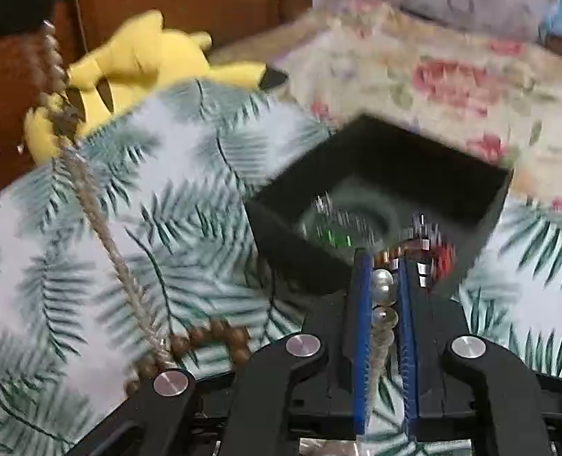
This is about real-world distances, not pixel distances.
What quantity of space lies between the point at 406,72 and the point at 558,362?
101.6 cm

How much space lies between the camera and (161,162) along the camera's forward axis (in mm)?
394

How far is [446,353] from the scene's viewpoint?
78 millimetres

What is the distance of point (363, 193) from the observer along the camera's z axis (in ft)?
1.085

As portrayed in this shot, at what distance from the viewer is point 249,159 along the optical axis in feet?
1.255

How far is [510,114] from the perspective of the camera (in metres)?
0.888

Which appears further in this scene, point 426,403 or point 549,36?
point 549,36

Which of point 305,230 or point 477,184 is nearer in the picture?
point 477,184

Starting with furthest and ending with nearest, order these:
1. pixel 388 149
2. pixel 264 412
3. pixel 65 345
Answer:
pixel 388 149, pixel 65 345, pixel 264 412

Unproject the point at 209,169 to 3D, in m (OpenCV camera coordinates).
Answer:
(-0.065, -0.051, 0.380)

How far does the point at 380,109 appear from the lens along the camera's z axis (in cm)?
93.0

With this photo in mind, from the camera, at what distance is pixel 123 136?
1.420 ft

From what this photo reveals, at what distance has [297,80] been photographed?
1.011 m

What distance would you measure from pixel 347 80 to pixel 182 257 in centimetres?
86.4

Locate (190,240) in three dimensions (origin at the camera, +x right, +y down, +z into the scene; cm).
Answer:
(-7.0, 1.1, 32.3)

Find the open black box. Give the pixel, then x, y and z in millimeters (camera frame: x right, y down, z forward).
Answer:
(380, 204), at (77, -17, 321)

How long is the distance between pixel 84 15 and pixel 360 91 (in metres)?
0.718

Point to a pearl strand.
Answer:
(384, 301)

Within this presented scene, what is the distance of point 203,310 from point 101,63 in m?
0.601
